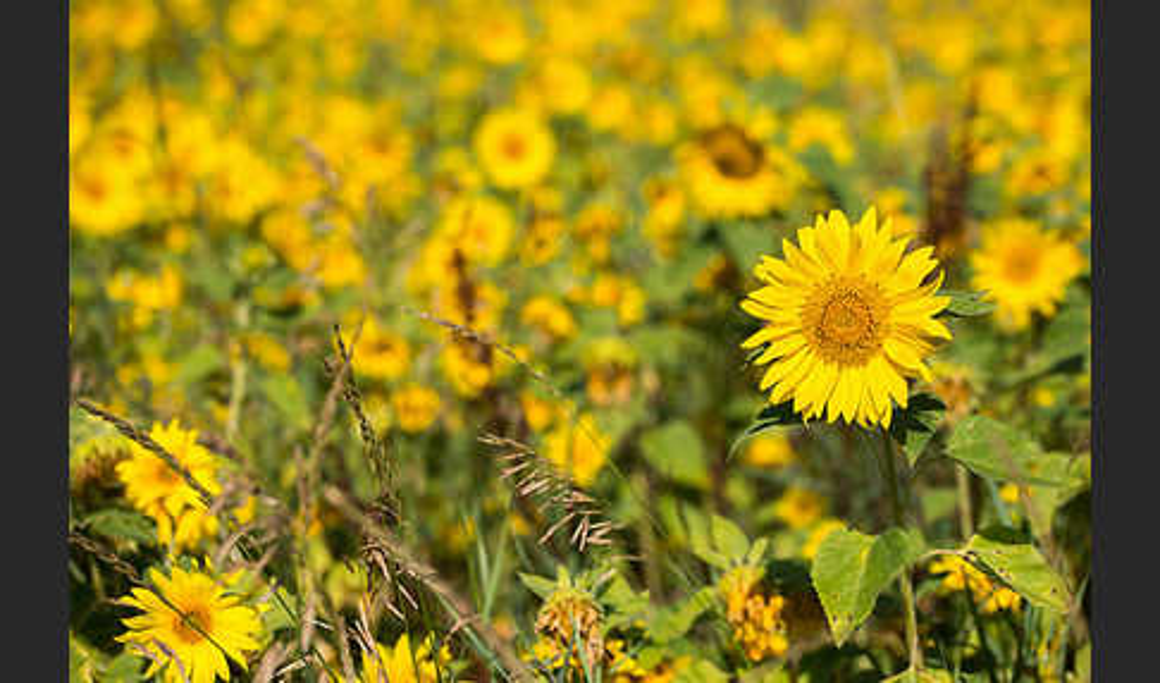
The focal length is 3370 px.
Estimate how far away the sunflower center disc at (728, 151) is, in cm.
363.2
